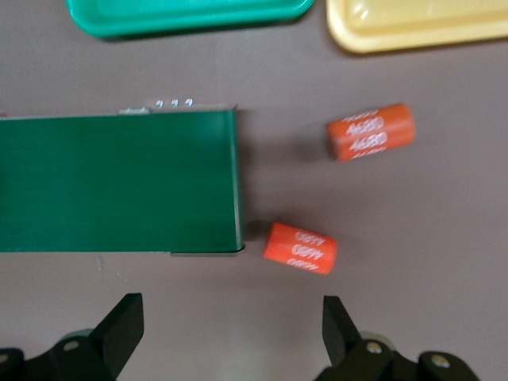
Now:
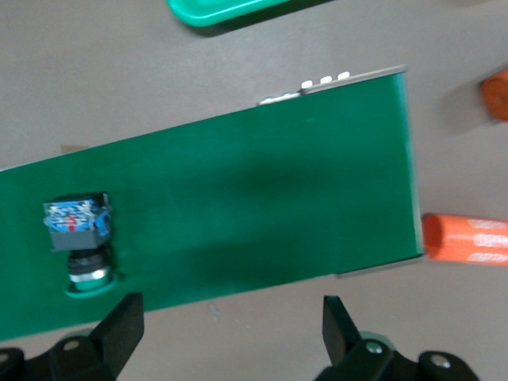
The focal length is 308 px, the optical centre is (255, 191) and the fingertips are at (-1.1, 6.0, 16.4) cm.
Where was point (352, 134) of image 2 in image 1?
[187, 151]
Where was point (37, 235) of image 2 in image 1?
out of view
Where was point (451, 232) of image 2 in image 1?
[277, 239]
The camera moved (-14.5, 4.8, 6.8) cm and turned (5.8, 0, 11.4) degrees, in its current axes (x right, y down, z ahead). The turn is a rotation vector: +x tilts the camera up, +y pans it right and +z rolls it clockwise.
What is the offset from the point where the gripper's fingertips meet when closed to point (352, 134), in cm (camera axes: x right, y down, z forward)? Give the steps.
Same point in image 1: (187, 151)
Lens distortion: small
Corrected for the turn = (187, 151) rotated by (-5.8, 0, -11.4) degrees = (184, 196)
Parallax in x = 184 - 352 = -168 px
Pixels from centre = 184 - 255 = -71 px
Depth = (focal length · move right - pixels from centre · move ahead) / parallax = (308 · (-14.5) - (-71) · 6.8) / (-168) = (-4466 - (-482.8)) / (-168) = -3983.2 / (-168) = 23.7 cm
Right of the camera = (x - centre x) · depth / focal length = (352 - 255) · 23.7 / 308 = 7.5 cm
Down from the camera = (y - centre y) · depth / focal length = (134 - 191) · 23.7 / 308 = -4.4 cm
From the fingertips = (right, down, depth) - fingertips = (7.5, -4.4, 23.7) - (-1.1, 6.0, 16.4) = (8.6, -10.4, 7.3) cm
Between the fingers? no
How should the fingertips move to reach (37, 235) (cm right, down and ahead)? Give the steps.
Same point in image 1: out of view, so can't triangulate
Depth ≈ 25.7 cm
Right of the camera ≈ -18.4 cm
Down from the camera ≈ 3.7 cm
From the fingertips = (right, down, depth) - fingertips = (-18.4, 3.7, 25.7) - (-1.1, 6.0, 16.4) = (-17.3, -2.3, 9.3) cm
Between the fingers? no
